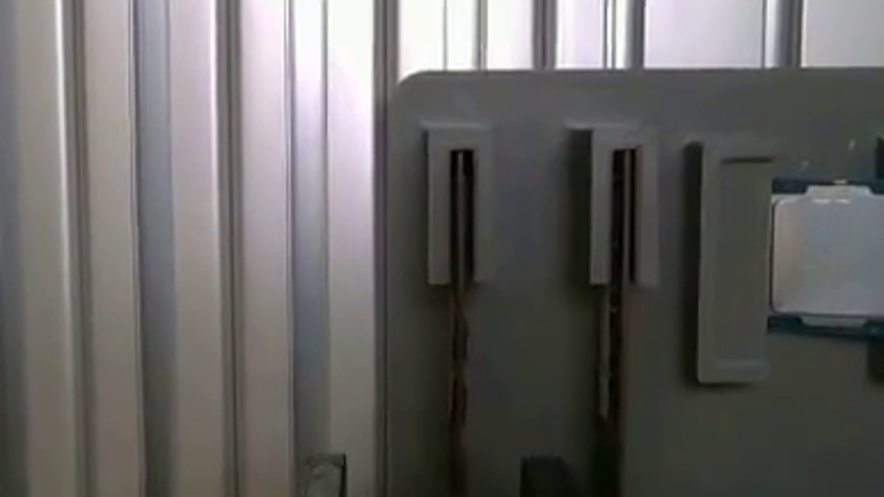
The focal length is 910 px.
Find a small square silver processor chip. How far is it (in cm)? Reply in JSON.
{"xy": [843, 237], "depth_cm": 21.1}
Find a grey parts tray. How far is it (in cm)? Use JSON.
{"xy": [731, 438], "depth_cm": 22.4}
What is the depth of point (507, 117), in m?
0.218
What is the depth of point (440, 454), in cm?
22.6
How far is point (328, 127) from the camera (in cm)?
23.0
